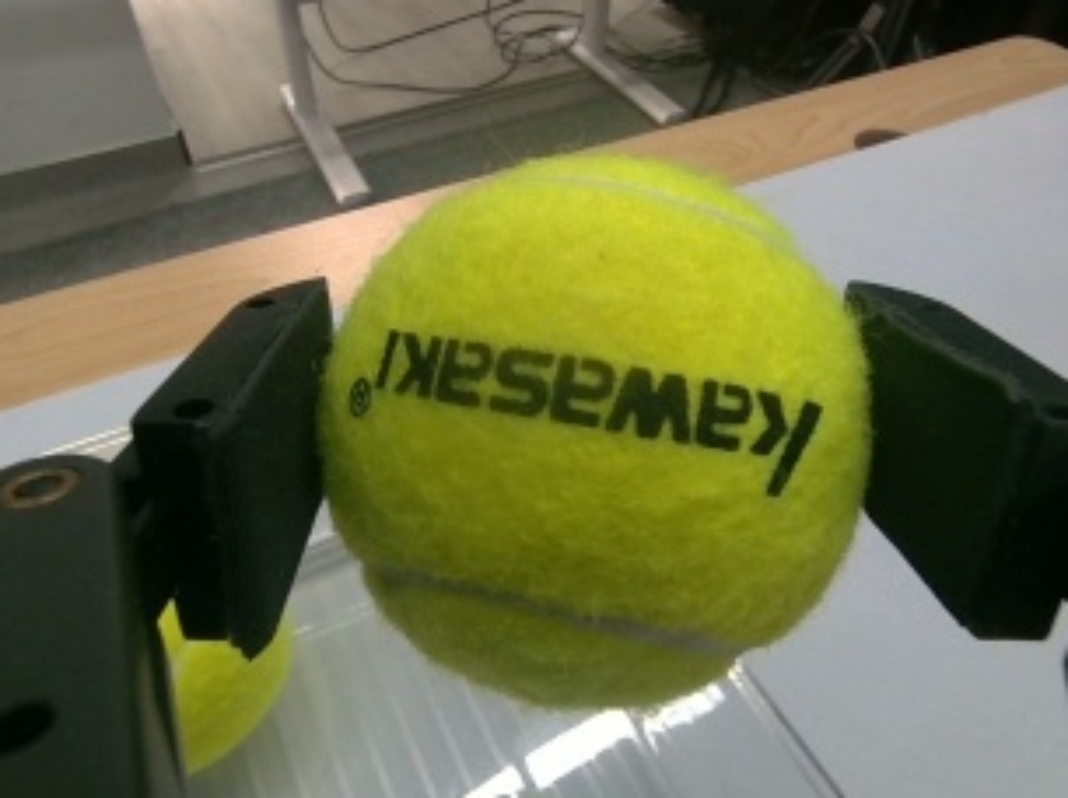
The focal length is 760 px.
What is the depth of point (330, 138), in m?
1.66
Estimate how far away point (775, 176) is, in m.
0.43
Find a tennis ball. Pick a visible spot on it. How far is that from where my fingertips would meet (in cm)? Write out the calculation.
Where the fingertips would meet: at (568, 365), depth ≈ 10.8 cm
Tennis ball: at (593, 407), depth ≈ 8.1 cm
Forward = object depth - fingertip depth = 8.1 - 10.8 = -2.7 cm
Right of the fingertips ≈ 0.1 cm
Down from the fingertips ≈ 0.6 cm
Straight-line distance = sqrt(forward^2 + right^2 + down^2) = sqrt((-2.7)^2 + 0.1^2 + 0.6^2) = 2.8 cm
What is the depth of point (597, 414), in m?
0.08
